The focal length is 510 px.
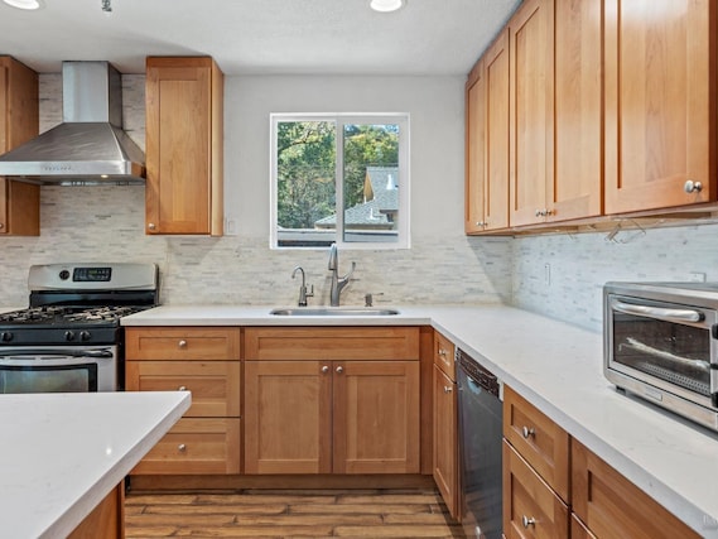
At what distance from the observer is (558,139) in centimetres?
183

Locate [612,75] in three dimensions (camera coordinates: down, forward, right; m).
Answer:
(-0.54, 1.46, 0.71)

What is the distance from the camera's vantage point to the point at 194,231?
9.46 ft

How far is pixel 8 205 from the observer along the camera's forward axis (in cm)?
285

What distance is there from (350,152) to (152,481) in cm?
223

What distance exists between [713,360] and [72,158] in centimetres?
290

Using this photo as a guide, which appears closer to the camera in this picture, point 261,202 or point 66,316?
point 66,316

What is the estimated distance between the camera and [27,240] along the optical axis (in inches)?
123

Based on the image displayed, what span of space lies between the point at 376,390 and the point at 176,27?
81.6 inches

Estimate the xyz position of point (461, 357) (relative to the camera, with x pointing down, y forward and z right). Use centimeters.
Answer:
(35, 207, 41)

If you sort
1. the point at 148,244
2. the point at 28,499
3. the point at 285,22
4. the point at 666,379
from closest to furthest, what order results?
the point at 28,499
the point at 666,379
the point at 285,22
the point at 148,244

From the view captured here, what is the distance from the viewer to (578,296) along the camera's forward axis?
235cm

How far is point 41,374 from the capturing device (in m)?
2.47

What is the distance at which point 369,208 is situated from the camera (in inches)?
130

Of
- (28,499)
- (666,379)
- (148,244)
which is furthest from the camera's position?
(148,244)

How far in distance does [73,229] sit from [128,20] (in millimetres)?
1355

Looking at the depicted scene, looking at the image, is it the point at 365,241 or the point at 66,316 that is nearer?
the point at 66,316

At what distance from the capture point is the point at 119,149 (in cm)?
276

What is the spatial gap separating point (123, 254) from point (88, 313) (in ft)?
1.63

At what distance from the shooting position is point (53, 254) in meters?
3.13

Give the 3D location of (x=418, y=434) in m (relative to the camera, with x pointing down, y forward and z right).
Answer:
(0.86, 2.67, 0.31)

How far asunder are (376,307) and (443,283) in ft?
1.50

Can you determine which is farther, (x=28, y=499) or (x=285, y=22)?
(x=285, y=22)
